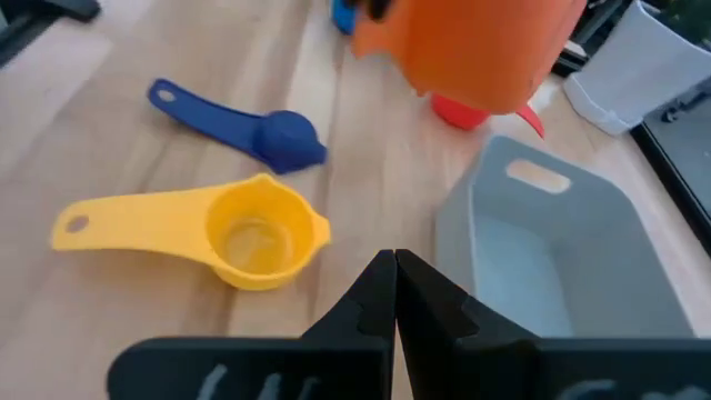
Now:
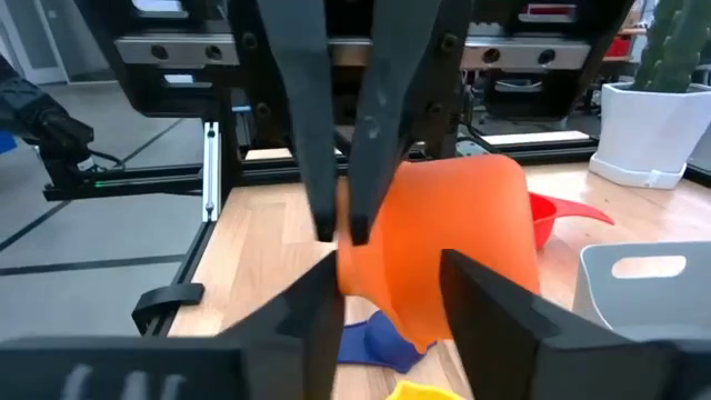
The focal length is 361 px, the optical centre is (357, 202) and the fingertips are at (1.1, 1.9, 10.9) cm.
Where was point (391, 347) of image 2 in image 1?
[275, 147]
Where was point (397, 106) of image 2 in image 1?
out of view
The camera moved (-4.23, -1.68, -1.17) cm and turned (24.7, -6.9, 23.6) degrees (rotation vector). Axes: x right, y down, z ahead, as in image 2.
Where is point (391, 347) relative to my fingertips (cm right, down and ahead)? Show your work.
Same point in image 1: (275, 147)
Lens distortion: small
Without the rotation = (275, 147) rotated by (-24.7, 6.9, -23.6) degrees = (334, 331)
Parallax in x = 334 - 391 = -57 px
Pixels from centre = 334 - 357 = -23 px
Depth = (focal length * move right - pixels from centre * move ahead) / parallax = (361 * (-4.23) - (-23) * (-1.17)) / (-57) = (-1527.03 - 26.91) / (-57) = -1553.94 / (-57) = 27.3 cm
Right of the camera = (x - centre x) * depth / focal length = (391 - 357) * 27.3 / 361 = 2.6 cm
Down from the camera = (y - centre y) * depth / focal length = (347 - 202) * 27.3 / 361 = 11.0 cm
Offset = (right, down, depth) - fingertips = (2.6, 11.0, 27.3) - (1.1, 1.9, 10.9) = (1.5, 9.1, 16.4) cm
Between the fingers? no
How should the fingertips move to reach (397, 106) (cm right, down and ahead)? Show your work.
Same point in image 1: out of view, so can't triangulate
Estimated depth: about 9.4 cm
Right of the camera = (x - centre x) * depth / focal length = (397 - 357) * 9.4 / 361 = 1.0 cm
Down from the camera = (y - centre y) * depth / focal length = (106 - 202) * 9.4 / 361 = -2.5 cm
Offset = (right, down, depth) - fingertips = (1.0, -2.5, 9.4) - (1.1, 1.9, 10.9) = (-0.1, -4.4, -1.5) cm
Between the fingers? no
